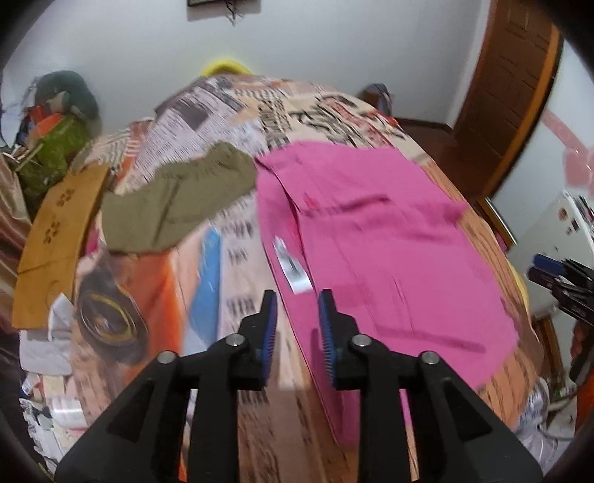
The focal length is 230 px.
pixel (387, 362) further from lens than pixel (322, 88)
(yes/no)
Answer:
no
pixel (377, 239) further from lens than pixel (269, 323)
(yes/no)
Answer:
yes
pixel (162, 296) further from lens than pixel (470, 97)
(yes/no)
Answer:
no
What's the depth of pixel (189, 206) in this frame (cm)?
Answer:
36.8 cm
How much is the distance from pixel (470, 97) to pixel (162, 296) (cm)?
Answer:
257.1 cm
